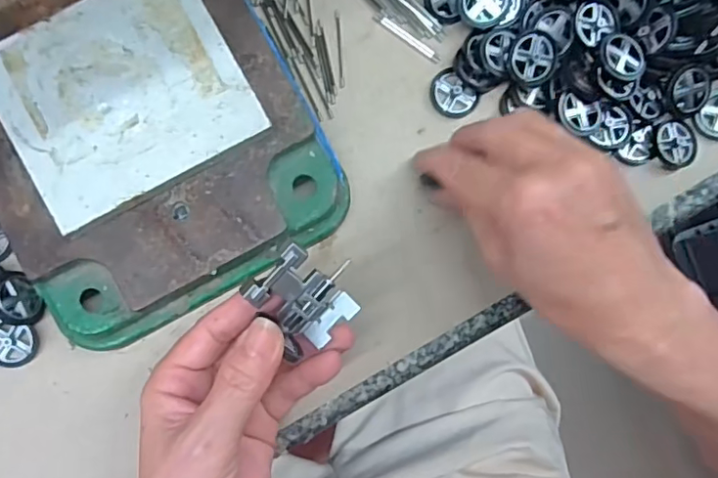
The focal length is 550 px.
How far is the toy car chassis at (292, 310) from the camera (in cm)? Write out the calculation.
Edges: (240, 290), (360, 309)
True size ≈ 5.3 cm
Size in the image = √((360 − 240)² + (309 − 290)²) = 121 px
Depth = focal length × true size ÷ size in the image = 550 × 5.3 ÷ 121 = 24.1 cm
